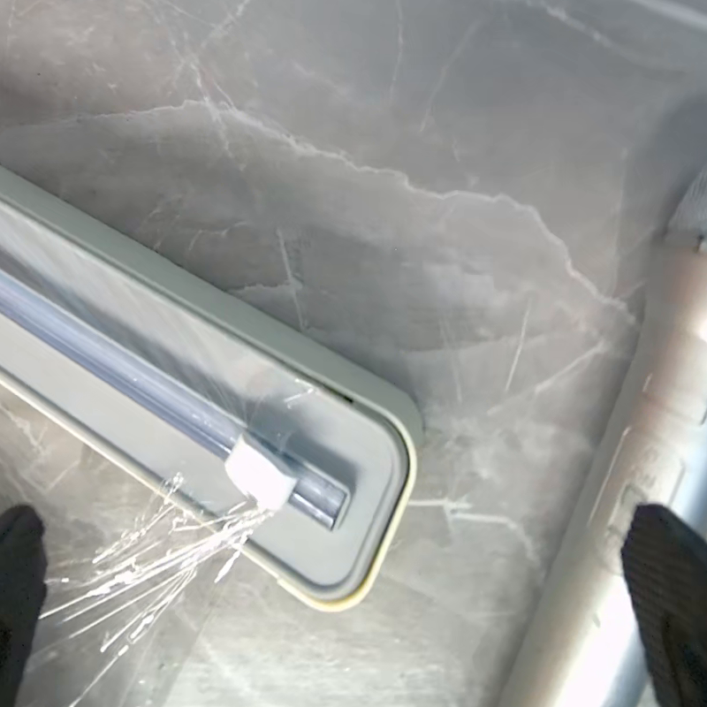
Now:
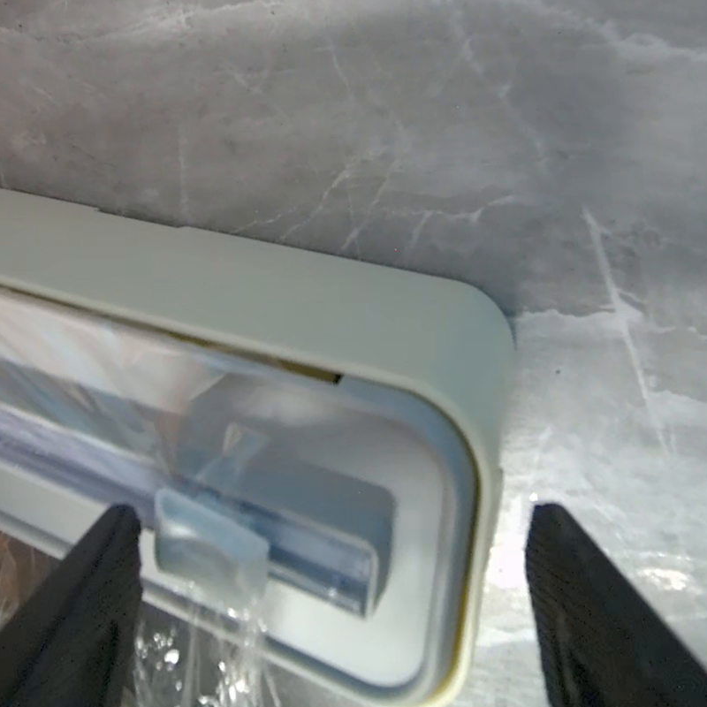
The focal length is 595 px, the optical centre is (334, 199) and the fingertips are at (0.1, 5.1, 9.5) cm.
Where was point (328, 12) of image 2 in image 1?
[157, 122]
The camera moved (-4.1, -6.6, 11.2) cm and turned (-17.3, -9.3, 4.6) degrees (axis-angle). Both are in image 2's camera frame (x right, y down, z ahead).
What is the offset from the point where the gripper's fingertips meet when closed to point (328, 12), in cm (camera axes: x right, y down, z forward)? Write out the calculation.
Match in image 1: (157, 122)
Lens distortion: small
Corrected for the turn = (157, 122) rotated by (17.3, 9.3, -4.6) degrees = (235, -56)
Shift in x = 235 - 328 = -93 px
Pixels from centre = 235 - 334 = -99 px
Depth = (focal length * move right - pixels from centre * move ahead) / shift = (595 * (-4.1) - (-99) * 11.2) / (-93) = (-2439.5 - (-1108.8)) / (-93) = -1330.7 / (-93) = 14.3 cm
Right of the camera: about -0.1 cm
Down from the camera: about -4.2 cm
Offset = (right, down, depth) - fingertips = (-0.1, -4.2, 14.3) - (0.1, 5.1, 9.5) = (-0.2, -9.3, 4.8) cm
Between the fingers? no
